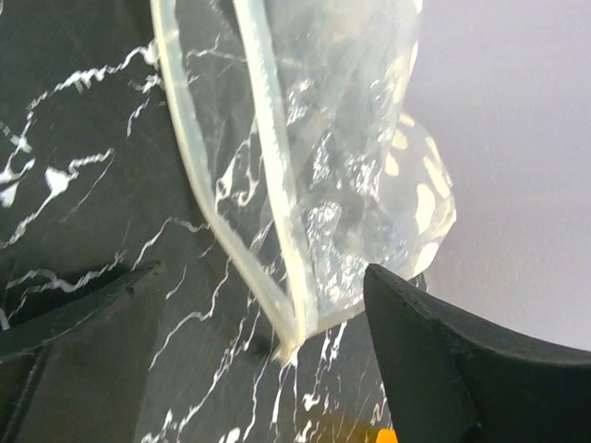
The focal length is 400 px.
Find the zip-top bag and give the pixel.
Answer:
(347, 166)

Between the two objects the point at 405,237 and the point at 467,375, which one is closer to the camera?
the point at 467,375

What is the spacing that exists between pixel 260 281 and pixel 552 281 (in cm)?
45.1

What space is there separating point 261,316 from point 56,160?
131 mm

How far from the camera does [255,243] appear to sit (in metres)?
0.216

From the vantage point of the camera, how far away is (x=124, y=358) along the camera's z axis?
4.04 inches

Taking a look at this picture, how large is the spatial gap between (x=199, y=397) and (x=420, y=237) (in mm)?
143

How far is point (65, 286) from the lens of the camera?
123 millimetres

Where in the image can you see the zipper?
(273, 185)

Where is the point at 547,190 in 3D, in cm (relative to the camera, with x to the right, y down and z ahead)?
(26.2, -3.2, 43.1)

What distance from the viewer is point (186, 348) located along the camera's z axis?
0.167m

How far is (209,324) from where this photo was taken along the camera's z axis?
18.0 centimetres

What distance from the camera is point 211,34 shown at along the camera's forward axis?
0.198 meters

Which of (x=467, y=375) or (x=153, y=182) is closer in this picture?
(x=467, y=375)

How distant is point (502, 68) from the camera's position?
0.367m

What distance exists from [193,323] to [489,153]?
0.367m

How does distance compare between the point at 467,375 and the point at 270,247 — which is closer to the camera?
the point at 467,375

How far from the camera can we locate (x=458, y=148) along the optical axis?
1.402 feet

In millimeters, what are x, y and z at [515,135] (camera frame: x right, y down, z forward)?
(214, -84, 402)
